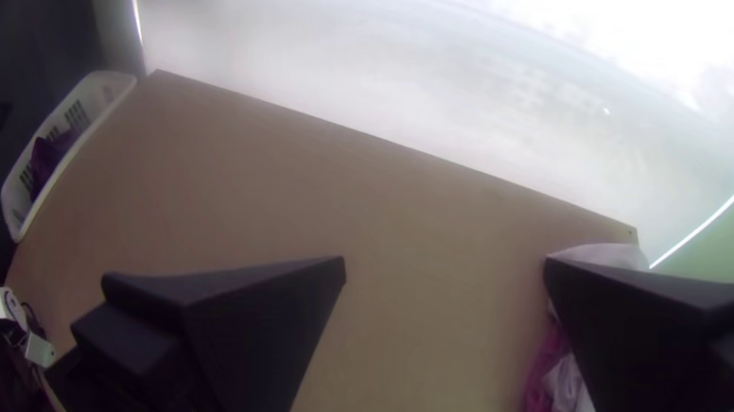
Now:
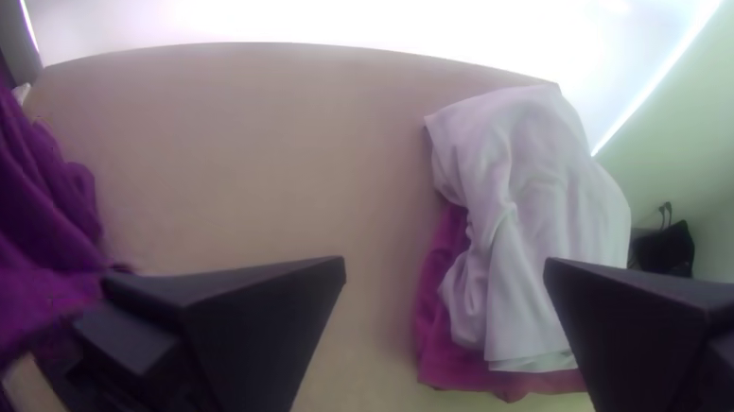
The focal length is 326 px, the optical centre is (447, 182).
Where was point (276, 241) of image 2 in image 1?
[437, 334]
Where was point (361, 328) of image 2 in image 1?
[490, 399]
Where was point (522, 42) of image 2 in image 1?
[612, 181]
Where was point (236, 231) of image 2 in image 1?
[405, 321]
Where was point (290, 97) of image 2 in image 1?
[446, 217]
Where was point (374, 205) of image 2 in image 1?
[507, 318]
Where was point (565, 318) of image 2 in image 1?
on the gripper
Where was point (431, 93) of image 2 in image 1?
[549, 232]
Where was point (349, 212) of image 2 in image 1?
[491, 320]
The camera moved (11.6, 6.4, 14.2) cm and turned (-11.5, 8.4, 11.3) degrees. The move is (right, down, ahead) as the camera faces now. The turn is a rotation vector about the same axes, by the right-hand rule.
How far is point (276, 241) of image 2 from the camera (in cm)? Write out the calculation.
Match in image 1: (437, 334)
Lens distortion: too large to triangulate
Depth by eye ≈ 26.6 cm
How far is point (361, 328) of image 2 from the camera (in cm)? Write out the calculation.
Match in image 1: (490, 399)
Lens distortion: too large to triangulate
Depth by eye ≈ 24.7 cm
